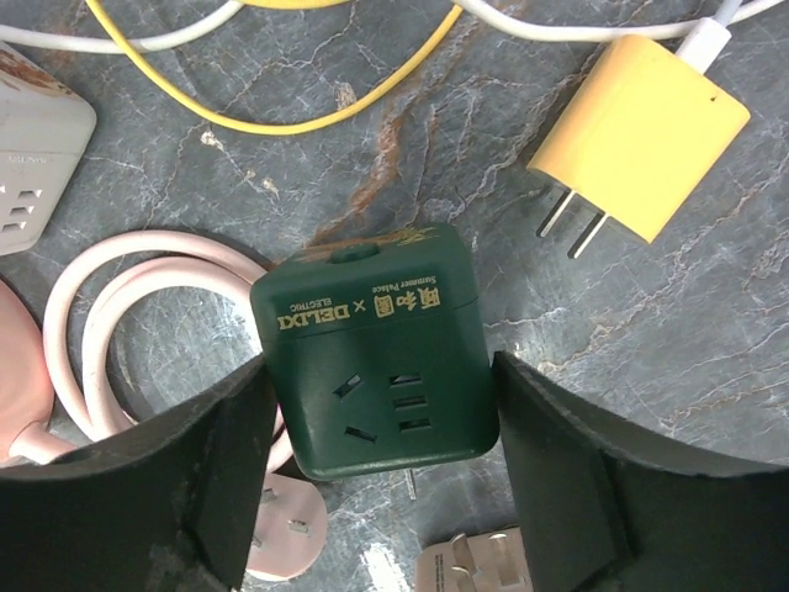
(1) Pulling the white power strip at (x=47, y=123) to centre it in the picture: is the leading edge its right or left side?
A) right
B) left
Solution: A) right
(2) If the photo were cut vertically halfway between the white power strip and the yellow cube plug at (x=647, y=123), would the yellow cube plug at (x=647, y=123) be on the right or left piece?
A) left
B) right
Solution: B) right
(3) Suppose a grasp at the current spot misses the yellow cube plug at (x=647, y=123). Seen from the camera, which side of the yellow cube plug at (x=647, y=123) did the empty grasp land on, right or left?
A) left
B) right
Solution: A) left
